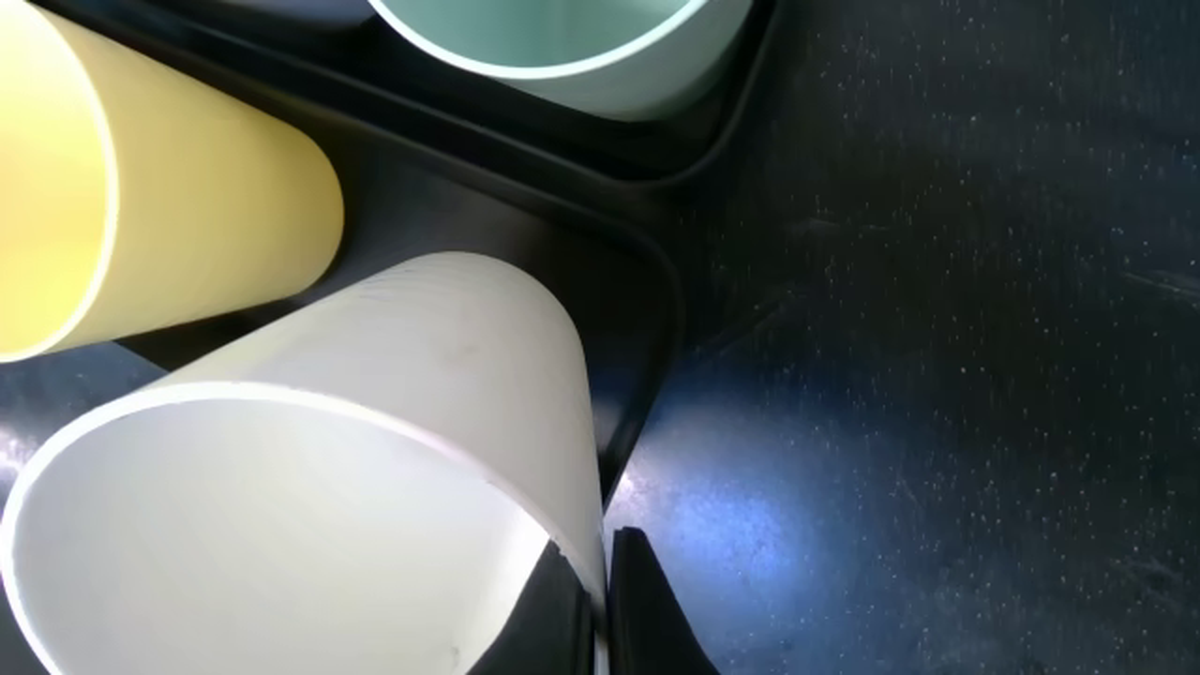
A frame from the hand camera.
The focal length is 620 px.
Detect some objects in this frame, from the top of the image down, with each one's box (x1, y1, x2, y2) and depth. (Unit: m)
1. yellow cup: [0, 0, 343, 362], 0.112 m
2. black plastic tray: [47, 0, 780, 188], 0.178 m

